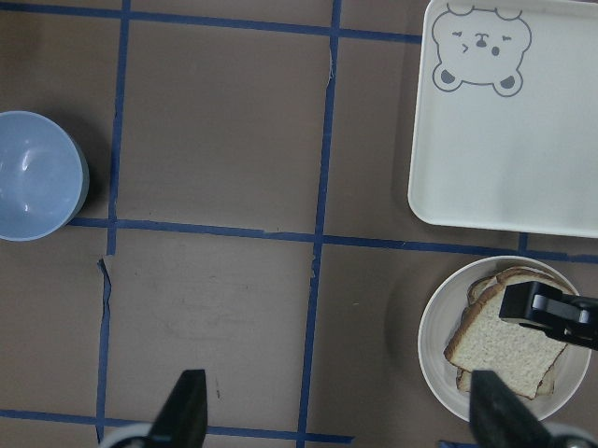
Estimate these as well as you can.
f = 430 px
real distance the spot at pixel column 530, row 75 to the spot at pixel column 487, row 202:
15.4 centimeters
the spot at pixel column 99, row 120 distance from lens:
49.6 centimeters
dist the spot at pixel column 435, row 408 to the spot at pixel column 386, row 329:
11.3 centimeters
the spot at pixel column 530, row 75 observed depth:
49.8 centimeters
the spot at pixel column 487, row 202 distance to camera:
50.3 centimeters
dist the spot at pixel column 24, row 55 to the spot at pixel column 99, row 120:
11.3 centimeters
